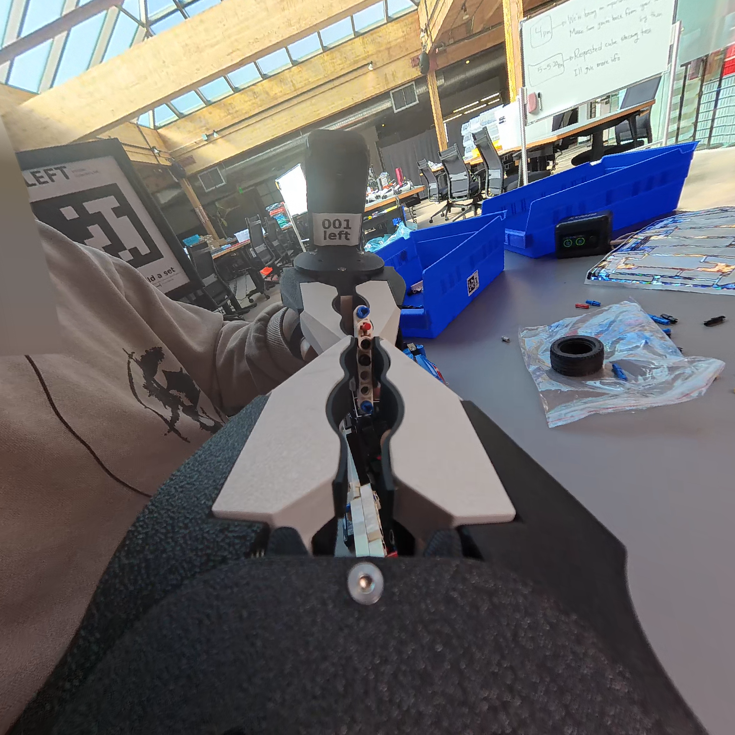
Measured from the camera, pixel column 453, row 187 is 437.8 centimeters away.
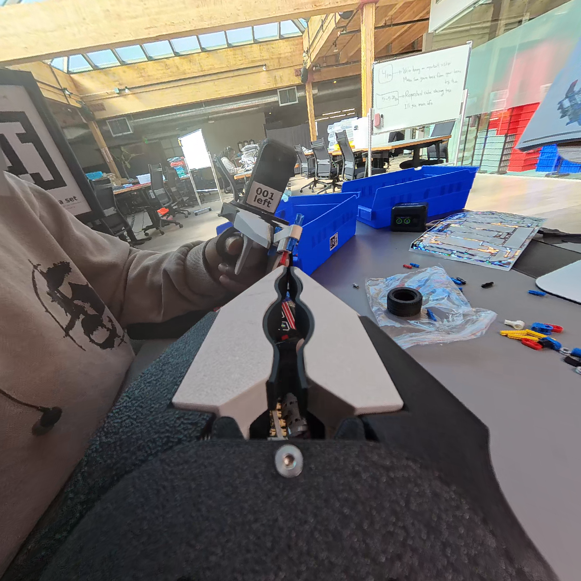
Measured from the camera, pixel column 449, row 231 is 49.2 centimeters away.
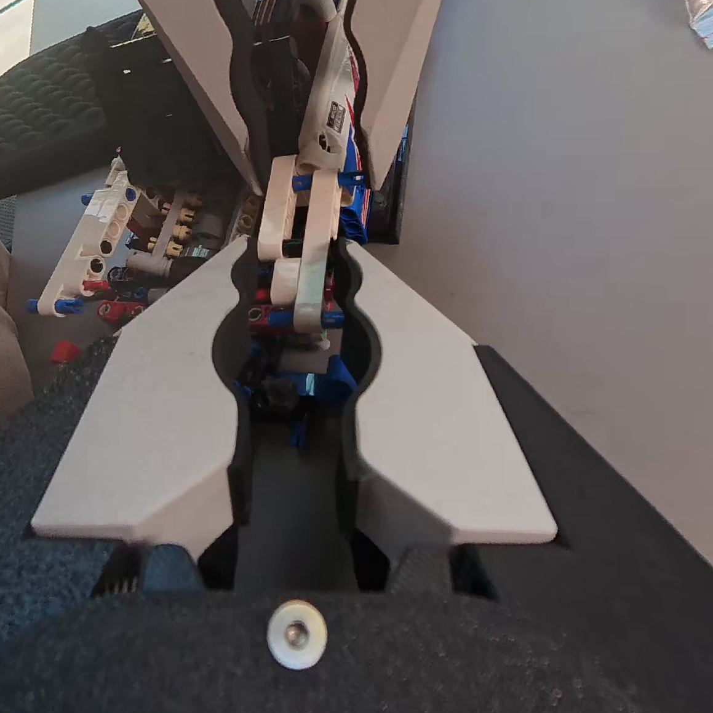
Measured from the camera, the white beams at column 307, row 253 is 14.0 centimeters away.
